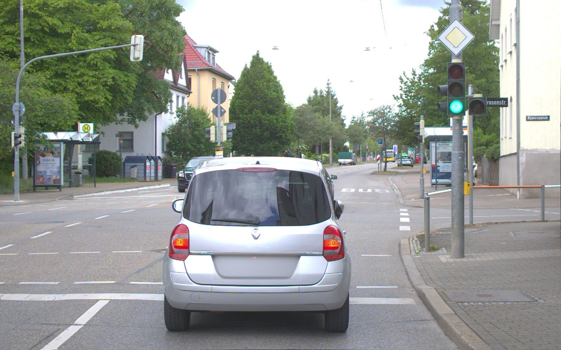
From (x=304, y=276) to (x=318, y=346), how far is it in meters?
0.64

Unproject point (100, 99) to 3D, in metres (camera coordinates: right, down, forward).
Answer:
(-9.79, -3.95, 55.11)

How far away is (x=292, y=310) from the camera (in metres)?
8.17

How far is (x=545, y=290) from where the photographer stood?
11.3 m

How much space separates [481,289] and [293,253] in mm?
4208

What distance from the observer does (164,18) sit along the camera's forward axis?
2512 inches

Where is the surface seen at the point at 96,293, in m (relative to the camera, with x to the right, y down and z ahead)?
(-2.10, 1.40, 11.55)

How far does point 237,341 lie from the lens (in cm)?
866

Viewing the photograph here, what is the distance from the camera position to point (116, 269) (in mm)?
14084

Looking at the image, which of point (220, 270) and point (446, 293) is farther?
point (446, 293)

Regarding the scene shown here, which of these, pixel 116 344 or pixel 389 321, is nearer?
pixel 116 344

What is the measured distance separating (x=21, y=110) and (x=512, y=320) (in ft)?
124

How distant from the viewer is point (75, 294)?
1155cm

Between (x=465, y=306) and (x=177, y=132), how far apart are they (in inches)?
2620

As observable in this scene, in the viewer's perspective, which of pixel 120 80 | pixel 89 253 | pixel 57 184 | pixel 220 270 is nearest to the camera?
pixel 220 270

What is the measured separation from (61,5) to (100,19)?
2644 mm

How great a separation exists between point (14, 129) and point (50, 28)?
14.6 metres

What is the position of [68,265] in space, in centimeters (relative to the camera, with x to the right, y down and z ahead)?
(-309, 138, 1473)

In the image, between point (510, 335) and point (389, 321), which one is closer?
point (510, 335)

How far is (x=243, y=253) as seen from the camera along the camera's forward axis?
8180mm

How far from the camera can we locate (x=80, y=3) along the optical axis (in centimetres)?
5730

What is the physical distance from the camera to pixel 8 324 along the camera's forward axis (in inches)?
373

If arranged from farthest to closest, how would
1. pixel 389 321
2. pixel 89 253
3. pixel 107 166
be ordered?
pixel 107 166, pixel 89 253, pixel 389 321
